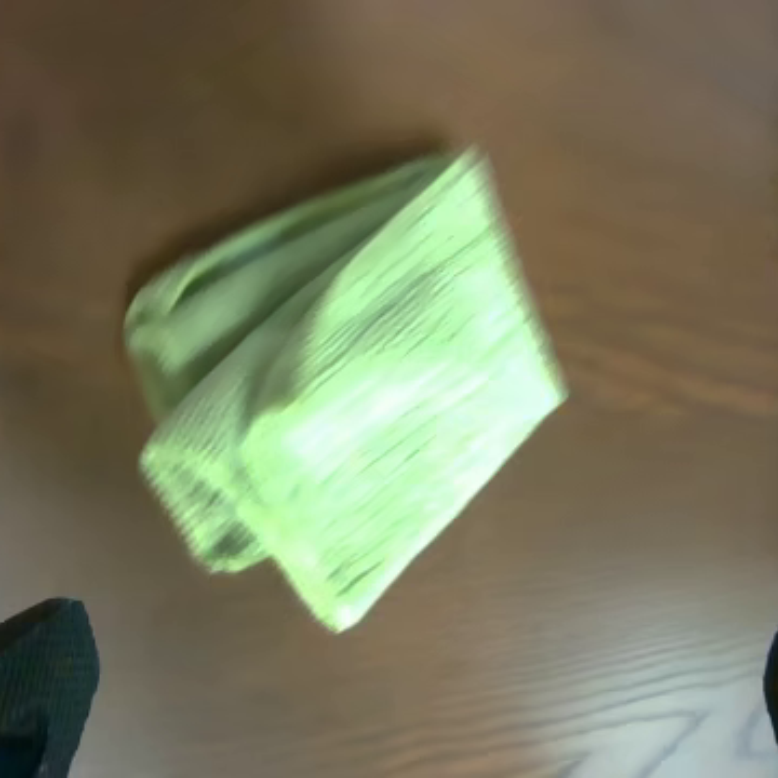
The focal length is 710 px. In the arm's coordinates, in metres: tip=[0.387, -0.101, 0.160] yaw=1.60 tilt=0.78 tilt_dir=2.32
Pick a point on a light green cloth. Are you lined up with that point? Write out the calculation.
Light green cloth: at (336, 342)
Spot straight below the gripper: (115, 502)
Error right in the picture ≈ 0.054 m
Error up in the picture ≈ 0.052 m
Picture right, in the arm's axes = (cos(yaw), sin(yaw)) = (cos(1.60), sin(1.60)) = (-0.029, 1.000)
Picture up, in the arm's axes = (-sin(yaw), cos(yaw)) = (-1.000, -0.029)
Move = error right × picture right + error up × picture up = 0.054 × (-0.029, 1.000) + 0.052 × (-1.000, -0.029) = (-0.054, 0.052) m
New position = tip + move = (0.387, -0.101) + (-0.054, 0.052) = (0.333, -0.049) m
Length of the move = √((-0.054)² + 0.052²) = 0.075 m
Lined up (within 0.02 m)? 0.075 ≥ 0.02, so no
